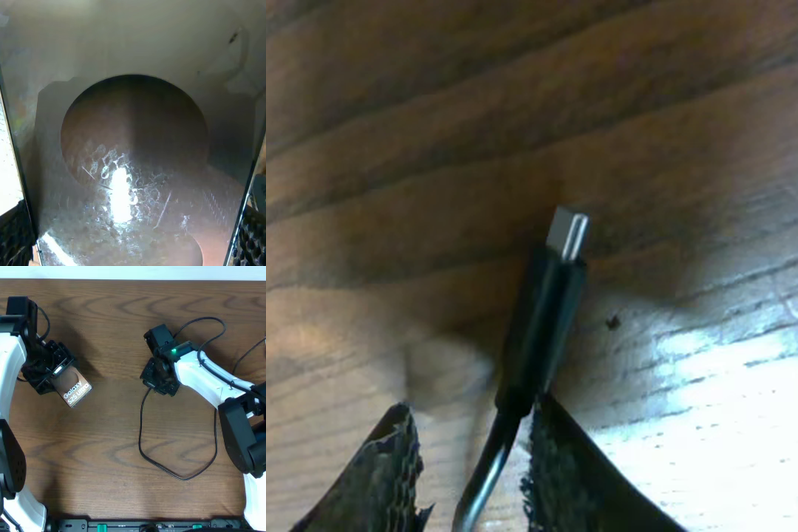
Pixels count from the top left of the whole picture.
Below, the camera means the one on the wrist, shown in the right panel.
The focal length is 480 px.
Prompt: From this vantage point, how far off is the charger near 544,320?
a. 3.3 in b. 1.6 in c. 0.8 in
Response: a.

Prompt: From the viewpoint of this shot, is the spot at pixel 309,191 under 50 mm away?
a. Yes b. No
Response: b.

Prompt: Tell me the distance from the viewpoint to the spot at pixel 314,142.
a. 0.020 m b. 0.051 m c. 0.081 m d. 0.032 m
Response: c.

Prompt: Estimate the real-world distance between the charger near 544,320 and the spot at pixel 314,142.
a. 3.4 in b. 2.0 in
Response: b.

